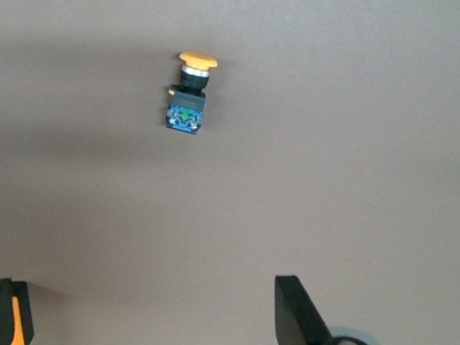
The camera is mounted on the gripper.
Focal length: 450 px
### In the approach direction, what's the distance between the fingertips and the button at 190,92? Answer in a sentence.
Along the tool axis, the button at 190,92 sits beyond the tool tip by 301 millimeters.

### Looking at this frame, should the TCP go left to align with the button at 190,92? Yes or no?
No

